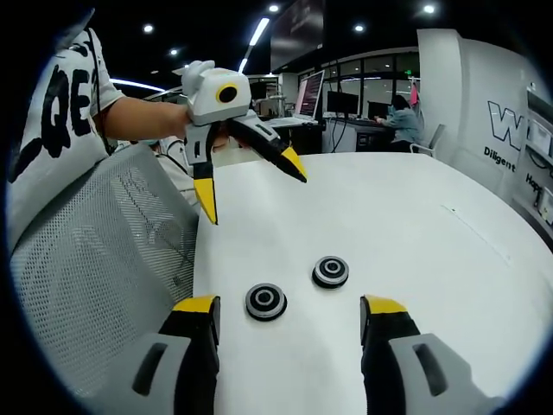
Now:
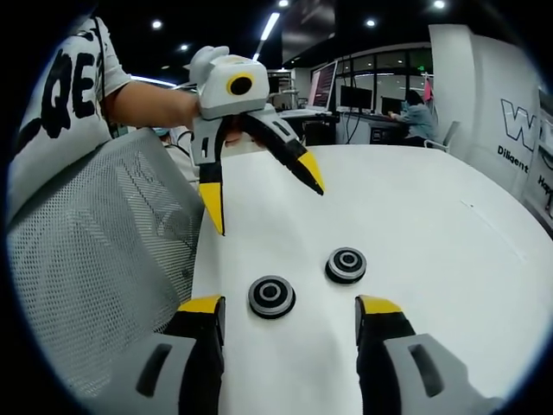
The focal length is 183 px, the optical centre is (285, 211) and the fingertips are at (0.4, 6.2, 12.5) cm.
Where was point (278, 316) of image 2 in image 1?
[271, 318]
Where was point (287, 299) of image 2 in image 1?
[279, 303]
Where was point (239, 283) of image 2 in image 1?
[236, 289]
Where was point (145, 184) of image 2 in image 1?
[137, 194]
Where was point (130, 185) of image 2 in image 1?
[124, 196]
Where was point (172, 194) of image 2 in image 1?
[164, 203]
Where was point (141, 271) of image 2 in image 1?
[140, 280]
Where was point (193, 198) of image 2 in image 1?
[184, 207]
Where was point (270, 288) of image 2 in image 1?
[265, 294]
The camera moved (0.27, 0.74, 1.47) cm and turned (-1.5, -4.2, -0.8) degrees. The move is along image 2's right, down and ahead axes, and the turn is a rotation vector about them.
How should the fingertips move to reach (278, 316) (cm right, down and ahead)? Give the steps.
Match in image 1: (271, 318)
Lens distortion: too large to triangulate
Depth by eye ≈ 14.5 cm
Right of the camera ≈ -0.6 cm
Down from the camera ≈ 9.4 cm
From the fingertips = (right, down, depth) − fingertips = (-0.6, 9.4, 14.5) − (0.4, 6.2, 12.5) = (-1.0, 3.2, 2.0) cm
Is that point where the fingertips would close? no
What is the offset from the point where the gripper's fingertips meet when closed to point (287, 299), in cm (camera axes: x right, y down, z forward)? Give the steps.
Match in image 1: (279, 303)
Lens distortion: small
With the camera's turn undone = (279, 303) rotated by (1.5, 4.2, 0.8) degrees = (291, 297)
Parallax in x = 291 − 287 = 4 px, too small to triangulate
Depth by eye ≈ 14.9 cm
Right of the camera ≈ 0.2 cm
Down from the camera ≈ 7.8 cm
From the fingertips = (right, down, depth) − fingertips = (0.2, 7.8, 14.9) − (0.4, 6.2, 12.5) = (-0.2, 1.6, 2.4) cm
Is that point where the fingertips would close? no
